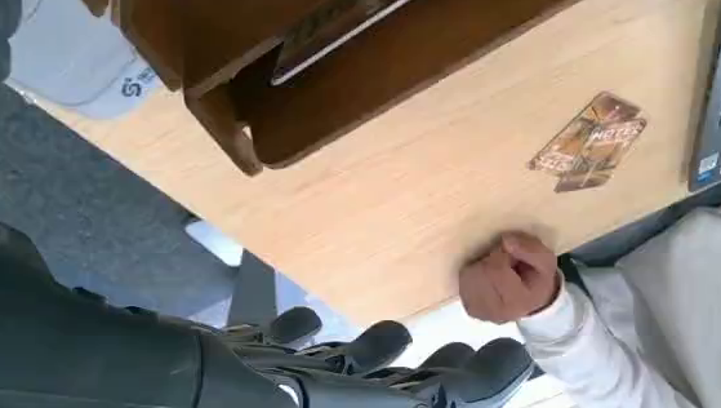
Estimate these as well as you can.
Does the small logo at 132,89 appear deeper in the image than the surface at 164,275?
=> no
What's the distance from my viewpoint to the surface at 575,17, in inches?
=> Roughly 13.4 in from the viewpoint.
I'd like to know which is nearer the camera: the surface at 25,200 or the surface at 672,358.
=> Going with the surface at 672,358.
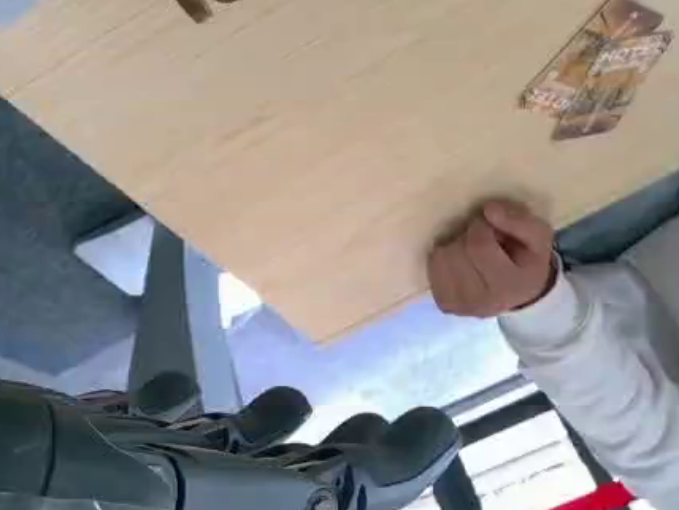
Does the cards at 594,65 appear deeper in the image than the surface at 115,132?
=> yes
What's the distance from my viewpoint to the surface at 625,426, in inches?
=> Roughly 27.8 in from the viewpoint.
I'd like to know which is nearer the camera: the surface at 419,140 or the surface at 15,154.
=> Going with the surface at 419,140.
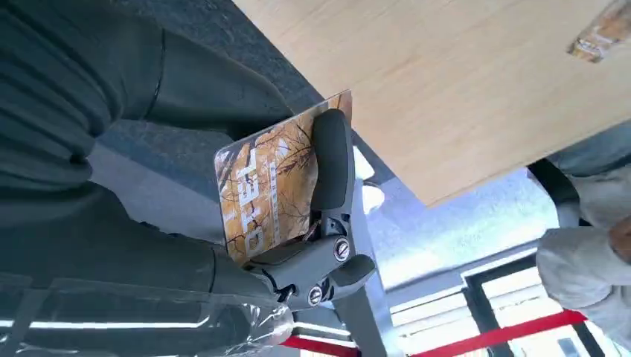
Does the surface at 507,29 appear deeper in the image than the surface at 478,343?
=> no
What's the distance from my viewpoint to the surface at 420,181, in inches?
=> Roughly 19.4 in from the viewpoint.
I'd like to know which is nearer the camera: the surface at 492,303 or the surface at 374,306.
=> Going with the surface at 374,306.
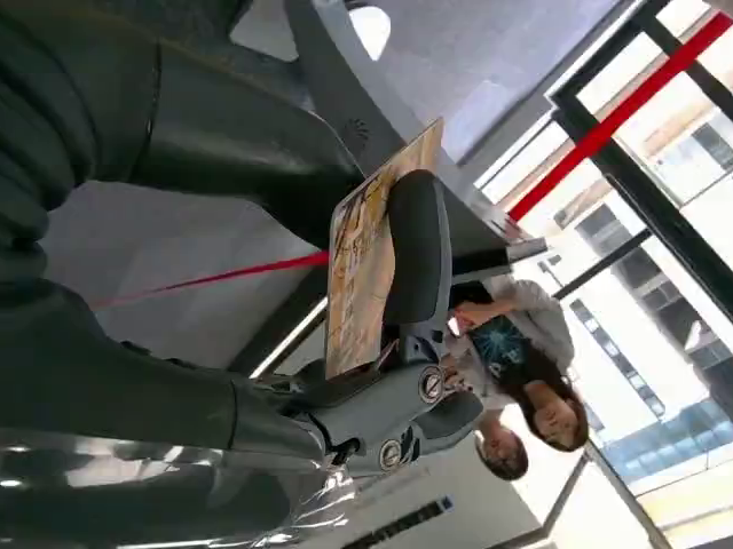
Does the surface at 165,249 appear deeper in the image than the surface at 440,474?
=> no
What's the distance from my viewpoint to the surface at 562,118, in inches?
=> Roughly 130.8 in from the viewpoint.
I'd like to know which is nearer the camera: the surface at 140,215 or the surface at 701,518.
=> Going with the surface at 140,215.
